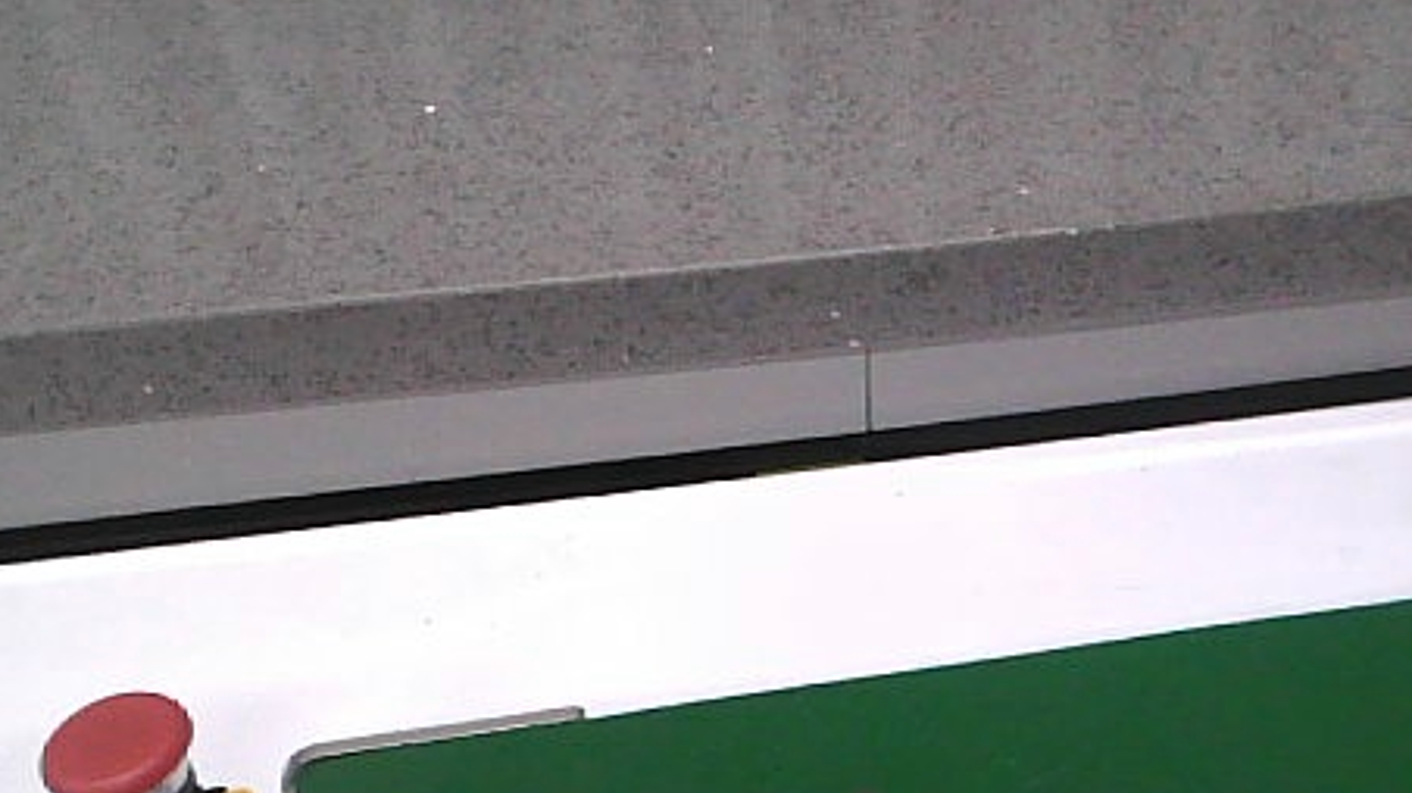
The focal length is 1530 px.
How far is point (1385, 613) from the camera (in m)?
0.430
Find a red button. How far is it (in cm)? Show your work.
Pixel: (123, 741)
Opposite edges: (45, 747), (188, 747)
Span in the image = 188 - 45 = 143 px
Actual span ≈ 3.8 cm
Distance from the camera = focal length * actual span / span in the image = 1530 * 3.8 / 143 = 40.7 cm
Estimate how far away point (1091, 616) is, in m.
0.534
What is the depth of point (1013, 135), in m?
0.601
